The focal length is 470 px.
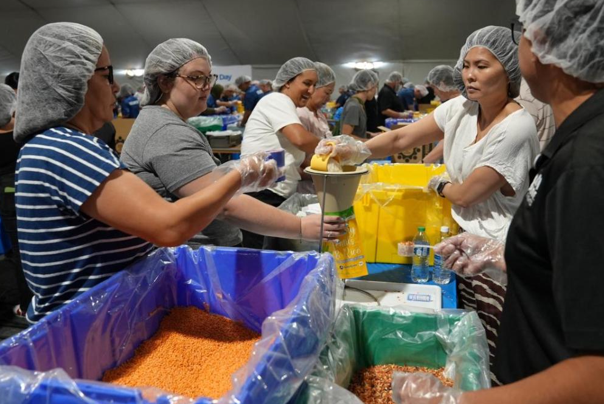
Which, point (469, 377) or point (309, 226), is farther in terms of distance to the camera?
point (309, 226)

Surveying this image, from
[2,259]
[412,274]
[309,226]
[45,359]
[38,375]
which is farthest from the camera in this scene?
[2,259]

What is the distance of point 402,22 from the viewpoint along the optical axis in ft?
43.6

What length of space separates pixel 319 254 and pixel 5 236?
363cm

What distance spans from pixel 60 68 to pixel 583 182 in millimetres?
1269

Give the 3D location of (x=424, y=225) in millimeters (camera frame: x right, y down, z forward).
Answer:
(561, 107, 2167)

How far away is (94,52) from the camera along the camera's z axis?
135 centimetres

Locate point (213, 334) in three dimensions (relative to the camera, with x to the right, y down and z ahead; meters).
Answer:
(-0.25, 0.38, 1.35)

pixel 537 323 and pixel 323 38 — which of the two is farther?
pixel 323 38

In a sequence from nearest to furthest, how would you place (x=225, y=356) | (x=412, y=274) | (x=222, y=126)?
(x=225, y=356)
(x=412, y=274)
(x=222, y=126)

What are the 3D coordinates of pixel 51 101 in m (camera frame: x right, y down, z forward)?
(-0.68, -0.27, 1.28)

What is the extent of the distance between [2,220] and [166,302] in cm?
281

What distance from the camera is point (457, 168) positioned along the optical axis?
215cm

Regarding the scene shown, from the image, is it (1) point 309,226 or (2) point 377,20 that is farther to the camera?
(2) point 377,20

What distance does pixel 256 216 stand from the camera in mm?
1743

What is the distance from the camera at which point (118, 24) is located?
572 inches

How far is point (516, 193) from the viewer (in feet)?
6.44

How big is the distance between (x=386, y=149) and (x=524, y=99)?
2.99 feet

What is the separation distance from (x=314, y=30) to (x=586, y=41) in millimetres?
14106

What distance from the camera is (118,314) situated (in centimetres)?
123

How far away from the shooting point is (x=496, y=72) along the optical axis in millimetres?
1981

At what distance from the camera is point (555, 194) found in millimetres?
761

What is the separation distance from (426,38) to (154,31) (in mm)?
8462
